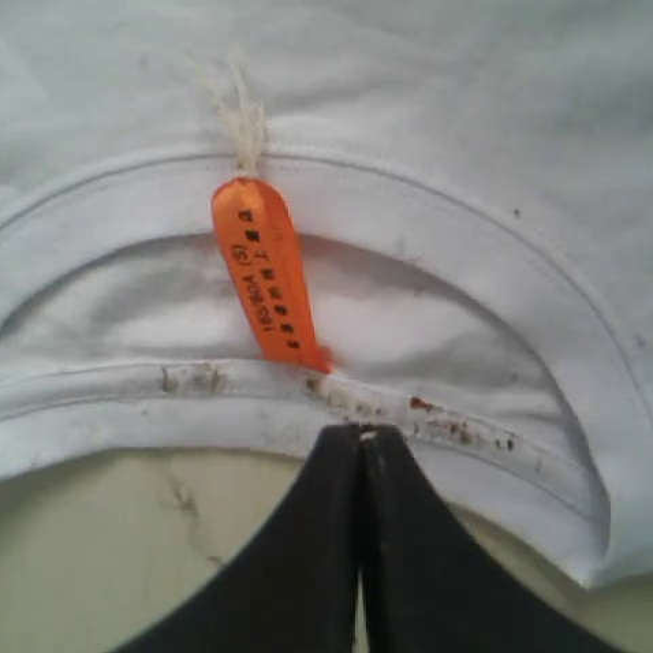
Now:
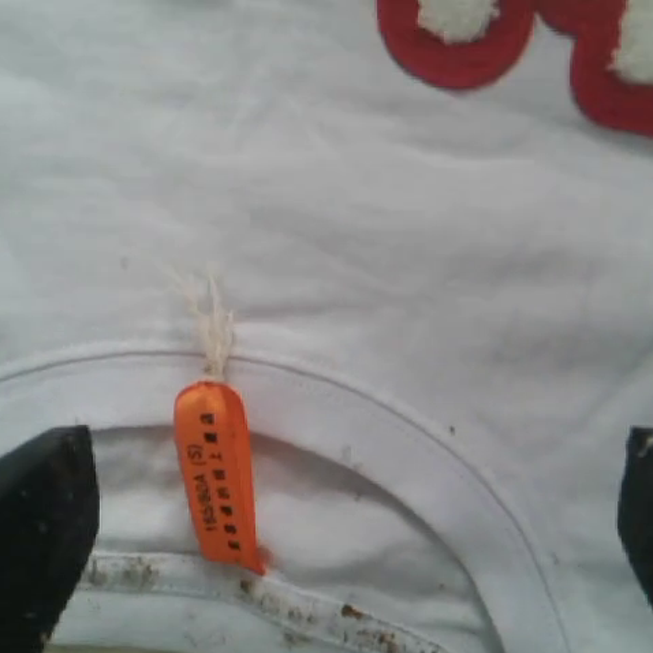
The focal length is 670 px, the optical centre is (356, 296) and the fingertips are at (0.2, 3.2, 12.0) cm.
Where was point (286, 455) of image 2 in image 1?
[338, 255]
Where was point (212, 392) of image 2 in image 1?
[247, 188]
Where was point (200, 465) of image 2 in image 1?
[246, 265]
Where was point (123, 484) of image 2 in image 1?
[179, 294]
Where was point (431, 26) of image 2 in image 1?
out of view
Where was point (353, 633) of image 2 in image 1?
[423, 424]
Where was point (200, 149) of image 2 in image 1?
out of view
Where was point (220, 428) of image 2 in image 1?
[261, 225]
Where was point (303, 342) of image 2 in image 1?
[343, 130]
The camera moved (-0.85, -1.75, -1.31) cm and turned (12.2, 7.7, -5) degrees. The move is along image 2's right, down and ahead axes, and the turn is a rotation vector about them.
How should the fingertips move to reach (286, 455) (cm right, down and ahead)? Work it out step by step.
In image 1: (338, 255)
Lens distortion: small
With the camera's turn undone = (338, 255) rotated by (-12.2, -7.7, 5) degrees = (244, 393)
Parallax in y = 393 - 455 = -62 px
Pixels from centre = 393 - 296 = 97 px
Depth = (focal length * move down - pixels from centre * move ahead) / parallax = (670 * (-1.75) - 97 * (-1.31)) / (-62) = (-1172.5 - (-127.07)) / (-62) = -1045.43 / (-62) = 16.9 cm
Right of the camera = (x - centre x) * depth / focal length = (286 - 356) * 16.9 / 670 = -1.8 cm
Down from the camera = (y - centre y) * depth / focal length = (455 - 296) * 16.9 / 670 = 4.0 cm
Offset = (right, down, depth) - fingertips = (-1.8, 4.0, 16.9) - (0.2, 3.2, 12.0) = (-2.0, 0.8, 4.9) cm
Is that point where the fingertips would close? no
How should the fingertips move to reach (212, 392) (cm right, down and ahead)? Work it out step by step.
In image 1: (247, 188)
Lens distortion: small
With the camera's turn undone = (247, 188) rotated by (-12.2, -7.7, 5) degrees = (158, 317)
Parallax in y = 317 - 392 = -75 px
Pixels from centre = 317 - 296 = 21 px
Depth = (focal length * move down - pixels from centre * move ahead) / parallax = (670 * (-1.75) - 21 * (-1.31)) / (-75) = (-1172.5 - (-27.51)) / (-75) = -1144.99 / (-75) = 15.3 cm
Right of the camera = (x - centre x) * depth / focal length = (212 - 356) * 15.3 / 670 = -3.3 cm
Down from the camera = (y - centre y) * depth / focal length = (392 - 296) * 15.3 / 670 = 2.2 cm
Offset = (right, down, depth) - fingertips = (-3.3, 2.2, 15.3) - (0.2, 3.2, 12.0) = (-3.5, -1.0, 3.3) cm
Is that point where the fingertips would close? no
